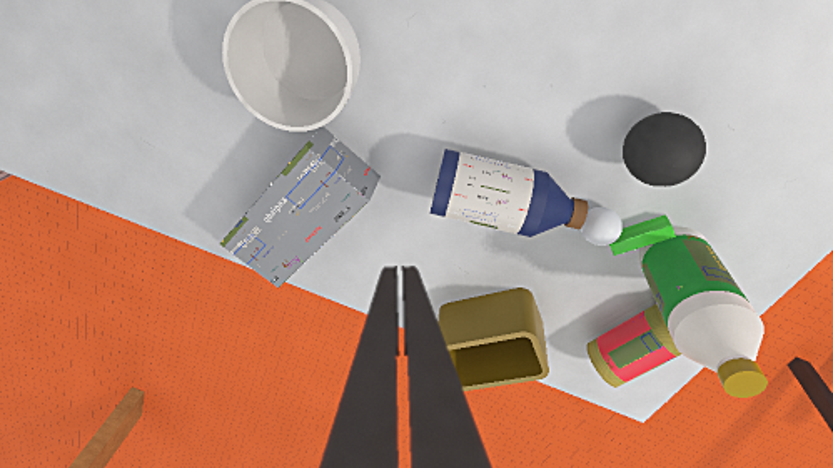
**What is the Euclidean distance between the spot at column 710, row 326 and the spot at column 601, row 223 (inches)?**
5 inches.

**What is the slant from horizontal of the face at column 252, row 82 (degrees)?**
84°.

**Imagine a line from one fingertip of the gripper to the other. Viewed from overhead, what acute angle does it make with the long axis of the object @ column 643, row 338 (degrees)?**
49°.

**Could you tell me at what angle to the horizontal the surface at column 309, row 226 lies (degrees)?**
0°.

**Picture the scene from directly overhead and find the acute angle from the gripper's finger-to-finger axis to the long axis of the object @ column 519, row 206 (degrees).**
11°.

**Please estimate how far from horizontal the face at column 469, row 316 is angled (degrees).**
90°.

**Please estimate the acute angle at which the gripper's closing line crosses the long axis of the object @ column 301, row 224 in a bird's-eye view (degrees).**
47°.

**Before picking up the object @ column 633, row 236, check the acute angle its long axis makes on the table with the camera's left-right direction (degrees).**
28°.

